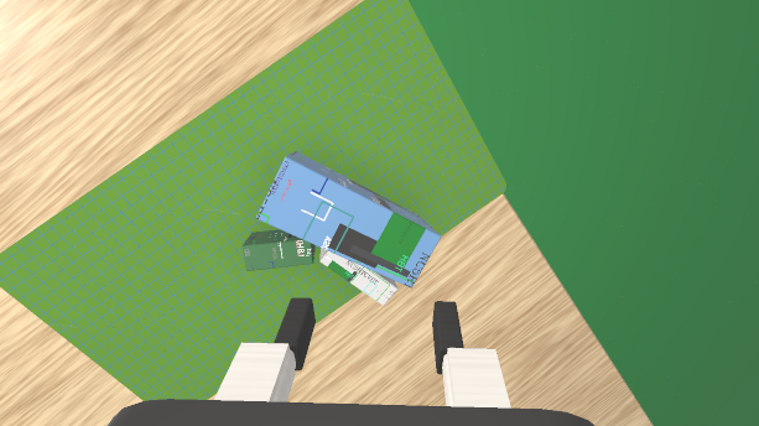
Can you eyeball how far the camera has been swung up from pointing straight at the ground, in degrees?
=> 15 degrees
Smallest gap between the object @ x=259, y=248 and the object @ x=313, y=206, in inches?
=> 0.3in
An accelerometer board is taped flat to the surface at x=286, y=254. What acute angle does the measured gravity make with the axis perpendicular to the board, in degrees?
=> 0 degrees
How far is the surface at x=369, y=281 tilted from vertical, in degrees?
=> 90 degrees
